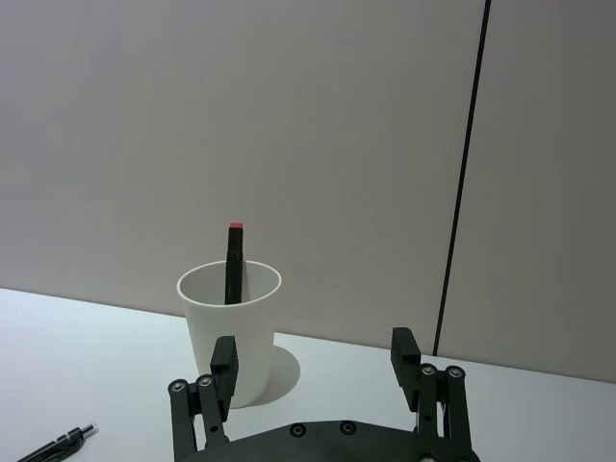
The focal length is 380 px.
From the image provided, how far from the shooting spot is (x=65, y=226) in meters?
0.471

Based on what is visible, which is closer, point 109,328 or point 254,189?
point 254,189

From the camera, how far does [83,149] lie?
429 mm

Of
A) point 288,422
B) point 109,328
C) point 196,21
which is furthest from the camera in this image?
point 109,328

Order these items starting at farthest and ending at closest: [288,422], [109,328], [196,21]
1. [109,328]
2. [196,21]
3. [288,422]

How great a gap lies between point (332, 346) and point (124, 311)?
26.9 cm

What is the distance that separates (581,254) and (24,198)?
0.618m

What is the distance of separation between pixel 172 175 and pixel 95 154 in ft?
0.323

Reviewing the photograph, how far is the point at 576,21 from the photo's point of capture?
0.285 m

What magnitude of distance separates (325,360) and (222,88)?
294mm

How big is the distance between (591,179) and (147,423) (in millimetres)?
430

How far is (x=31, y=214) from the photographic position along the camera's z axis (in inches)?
18.76

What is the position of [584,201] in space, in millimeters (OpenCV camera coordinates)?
(238, -26, 321)

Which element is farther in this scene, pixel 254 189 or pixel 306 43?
pixel 254 189

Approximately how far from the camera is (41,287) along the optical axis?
1.679ft

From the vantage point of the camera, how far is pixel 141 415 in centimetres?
33.2

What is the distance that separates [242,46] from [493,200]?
0.271m

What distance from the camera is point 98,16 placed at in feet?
1.231

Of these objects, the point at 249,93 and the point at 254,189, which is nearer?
the point at 249,93

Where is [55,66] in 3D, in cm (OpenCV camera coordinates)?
(-27.0, -17.7, 40.4)

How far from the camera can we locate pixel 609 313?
34.5 centimetres

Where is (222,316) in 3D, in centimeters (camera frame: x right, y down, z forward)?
(-6.3, 6.4, 28.8)

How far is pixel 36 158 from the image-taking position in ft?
1.468
